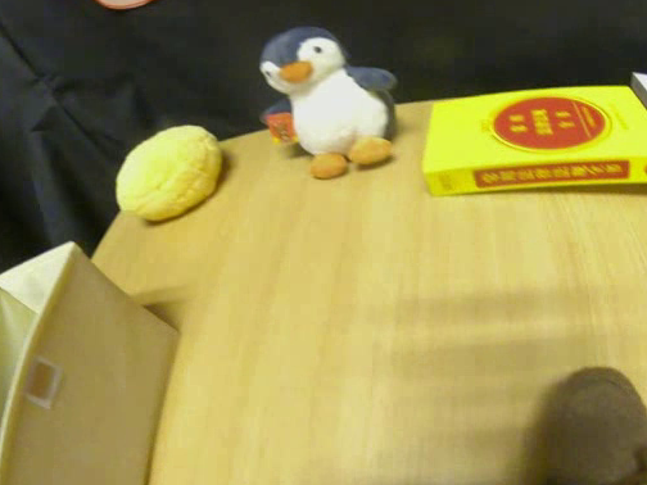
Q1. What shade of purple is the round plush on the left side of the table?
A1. The round plush isn't purple; it's yellow.

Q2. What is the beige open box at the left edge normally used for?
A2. It is normally used for storing and organizing items.

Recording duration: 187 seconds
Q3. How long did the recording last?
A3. 187 seconds

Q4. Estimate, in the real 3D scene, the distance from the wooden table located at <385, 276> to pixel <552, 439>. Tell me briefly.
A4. About 23.1 cm.

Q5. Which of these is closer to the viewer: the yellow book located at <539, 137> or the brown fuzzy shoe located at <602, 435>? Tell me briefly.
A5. The brown fuzzy shoe is closer to the camera.

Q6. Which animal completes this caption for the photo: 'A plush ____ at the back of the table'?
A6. Penguin

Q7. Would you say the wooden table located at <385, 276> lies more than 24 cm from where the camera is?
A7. yes

